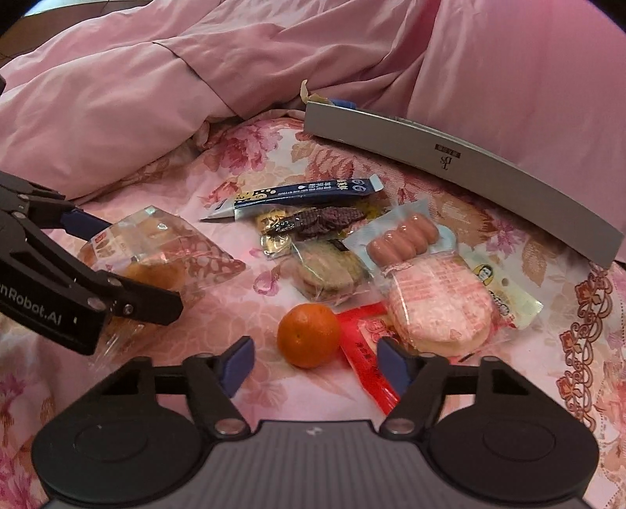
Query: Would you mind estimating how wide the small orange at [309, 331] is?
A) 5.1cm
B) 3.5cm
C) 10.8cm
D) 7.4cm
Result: B
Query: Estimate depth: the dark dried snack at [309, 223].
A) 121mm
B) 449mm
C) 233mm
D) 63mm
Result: C
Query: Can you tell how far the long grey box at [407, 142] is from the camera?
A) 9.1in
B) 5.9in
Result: A
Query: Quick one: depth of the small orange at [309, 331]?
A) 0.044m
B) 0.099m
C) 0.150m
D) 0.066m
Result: C
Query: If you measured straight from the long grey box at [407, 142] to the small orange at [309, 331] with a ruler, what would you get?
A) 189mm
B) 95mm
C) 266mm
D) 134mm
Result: A
